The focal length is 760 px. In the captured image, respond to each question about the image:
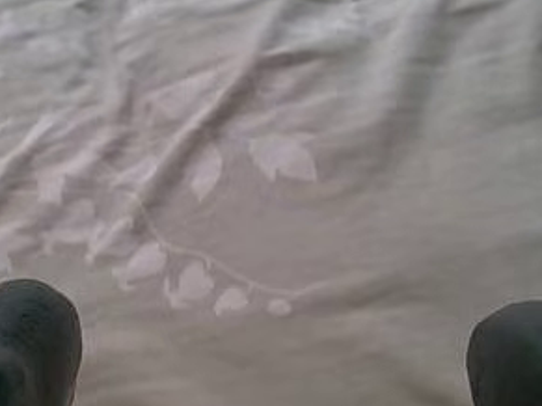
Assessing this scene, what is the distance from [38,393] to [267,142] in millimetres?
326

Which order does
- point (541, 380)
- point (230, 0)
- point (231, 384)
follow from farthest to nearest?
point (230, 0), point (231, 384), point (541, 380)

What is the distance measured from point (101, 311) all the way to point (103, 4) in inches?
8.64

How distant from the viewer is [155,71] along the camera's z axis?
0.439 metres

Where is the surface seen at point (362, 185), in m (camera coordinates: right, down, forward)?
(0.044, -0.008, 0.378)

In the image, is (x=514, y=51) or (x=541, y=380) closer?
(x=541, y=380)

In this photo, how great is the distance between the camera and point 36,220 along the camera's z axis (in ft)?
1.259

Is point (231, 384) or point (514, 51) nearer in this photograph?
point (231, 384)

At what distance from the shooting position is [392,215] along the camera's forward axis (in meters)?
0.366

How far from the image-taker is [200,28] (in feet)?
1.495

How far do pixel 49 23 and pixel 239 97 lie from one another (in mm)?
143

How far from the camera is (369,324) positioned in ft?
1.095

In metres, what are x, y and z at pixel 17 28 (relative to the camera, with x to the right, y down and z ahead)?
(-0.159, -0.108, 0.473)

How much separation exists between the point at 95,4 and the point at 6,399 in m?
0.443

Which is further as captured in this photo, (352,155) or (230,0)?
(230,0)

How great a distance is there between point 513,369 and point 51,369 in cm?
5.5

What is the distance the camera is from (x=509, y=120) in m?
0.393

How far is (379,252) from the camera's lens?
0.355 meters

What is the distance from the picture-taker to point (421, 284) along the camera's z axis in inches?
13.54

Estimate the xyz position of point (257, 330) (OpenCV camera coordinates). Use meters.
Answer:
(-0.007, 0.058, 0.337)

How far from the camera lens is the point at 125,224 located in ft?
1.238

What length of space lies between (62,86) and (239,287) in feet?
0.576

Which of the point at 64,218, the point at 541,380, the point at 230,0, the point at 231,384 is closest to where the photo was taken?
the point at 541,380
